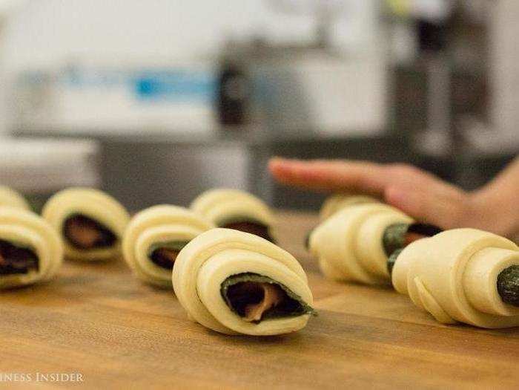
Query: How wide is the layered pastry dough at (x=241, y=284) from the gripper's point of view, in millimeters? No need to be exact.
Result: 56
